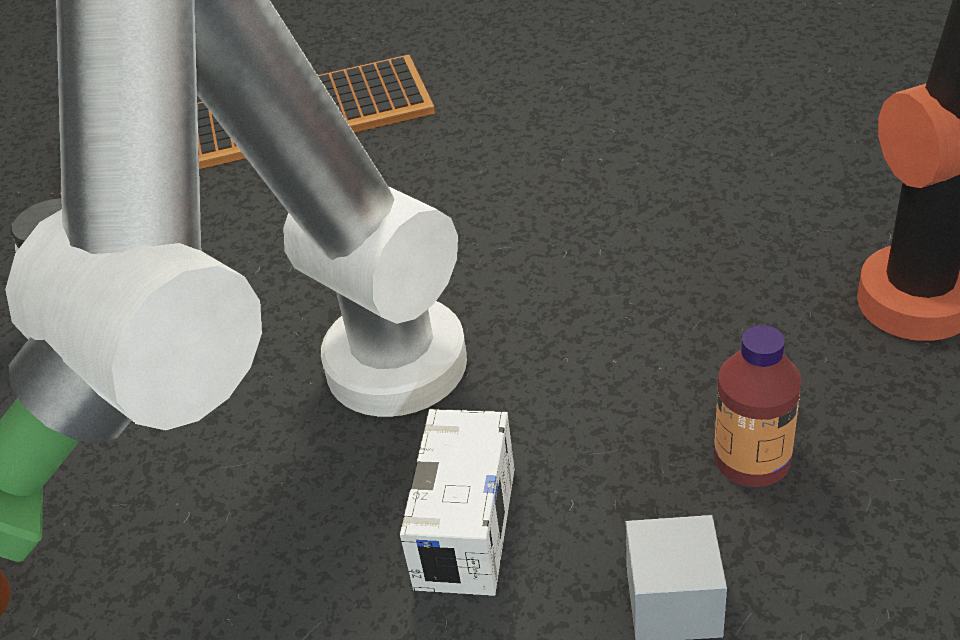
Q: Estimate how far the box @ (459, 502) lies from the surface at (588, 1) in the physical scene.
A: Estimated: 35.3 inches.
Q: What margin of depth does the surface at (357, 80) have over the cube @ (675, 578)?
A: The surface at (357, 80) is farther by 24.3 inches.
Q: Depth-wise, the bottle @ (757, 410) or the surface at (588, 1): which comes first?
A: The bottle @ (757, 410) is closer.
